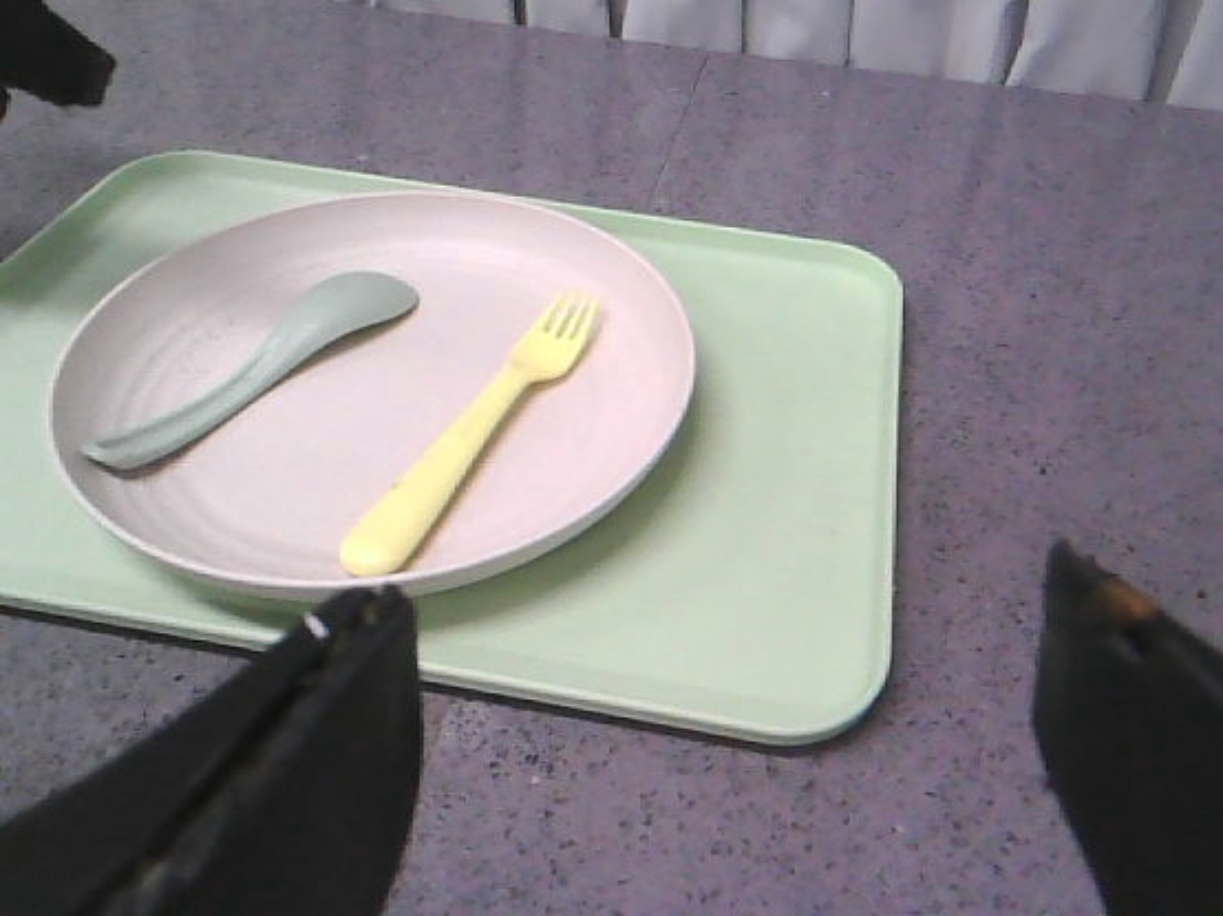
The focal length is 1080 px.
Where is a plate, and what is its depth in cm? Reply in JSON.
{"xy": [252, 508], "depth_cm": 37.4}
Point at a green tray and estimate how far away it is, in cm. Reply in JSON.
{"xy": [722, 608], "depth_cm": 35.6}
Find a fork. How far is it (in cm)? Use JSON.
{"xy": [385, 539], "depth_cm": 35.9}
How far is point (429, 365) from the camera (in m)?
0.438
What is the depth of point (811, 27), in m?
0.706
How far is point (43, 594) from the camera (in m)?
0.333
